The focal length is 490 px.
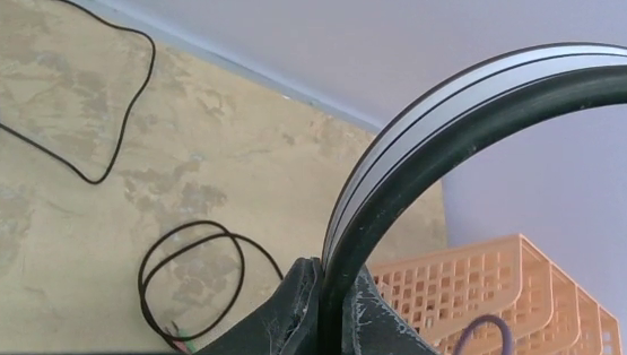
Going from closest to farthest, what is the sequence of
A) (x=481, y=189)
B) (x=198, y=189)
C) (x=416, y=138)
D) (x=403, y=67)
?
1. (x=416, y=138)
2. (x=198, y=189)
3. (x=403, y=67)
4. (x=481, y=189)

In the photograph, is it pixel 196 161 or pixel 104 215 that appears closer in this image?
pixel 104 215

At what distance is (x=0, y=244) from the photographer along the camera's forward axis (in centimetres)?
45.4

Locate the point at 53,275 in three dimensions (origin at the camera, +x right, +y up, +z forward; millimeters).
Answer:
(-241, -92, 475)

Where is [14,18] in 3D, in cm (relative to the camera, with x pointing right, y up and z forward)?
(-29.9, 15.9, 51.8)

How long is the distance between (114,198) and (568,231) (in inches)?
28.06

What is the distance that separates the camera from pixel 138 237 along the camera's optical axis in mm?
539

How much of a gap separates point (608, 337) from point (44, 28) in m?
0.850

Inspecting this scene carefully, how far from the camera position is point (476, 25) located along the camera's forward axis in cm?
63.7

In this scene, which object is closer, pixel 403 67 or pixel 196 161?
pixel 196 161

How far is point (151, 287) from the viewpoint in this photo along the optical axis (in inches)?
21.01

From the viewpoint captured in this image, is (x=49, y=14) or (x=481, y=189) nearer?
(x=49, y=14)

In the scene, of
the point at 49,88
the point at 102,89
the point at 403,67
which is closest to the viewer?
the point at 49,88

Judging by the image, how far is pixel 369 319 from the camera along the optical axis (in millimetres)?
91

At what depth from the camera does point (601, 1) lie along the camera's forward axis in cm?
58.9

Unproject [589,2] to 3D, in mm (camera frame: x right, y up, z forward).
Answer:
(355, 225, 592)

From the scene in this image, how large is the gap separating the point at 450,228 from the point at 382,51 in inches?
17.48

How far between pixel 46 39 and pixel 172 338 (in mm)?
340

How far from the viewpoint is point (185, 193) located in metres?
0.591

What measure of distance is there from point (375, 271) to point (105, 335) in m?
0.371

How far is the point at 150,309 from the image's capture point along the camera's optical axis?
526 millimetres

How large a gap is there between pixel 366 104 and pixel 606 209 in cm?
44.3

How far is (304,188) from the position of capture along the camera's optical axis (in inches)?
28.48
